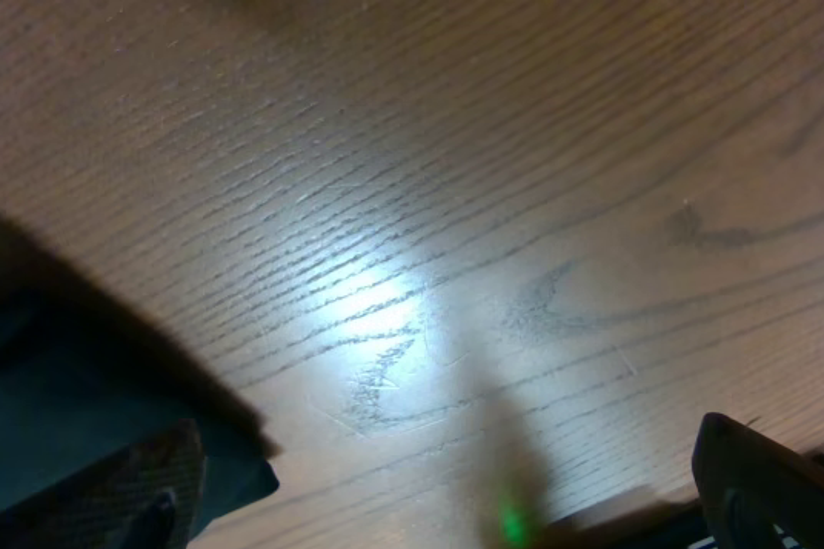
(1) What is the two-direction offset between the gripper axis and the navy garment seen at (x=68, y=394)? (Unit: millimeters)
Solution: left by 150 millimetres, down by 53 millimetres
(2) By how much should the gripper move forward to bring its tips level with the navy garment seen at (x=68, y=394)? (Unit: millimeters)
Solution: 86 millimetres
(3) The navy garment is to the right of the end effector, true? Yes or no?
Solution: no
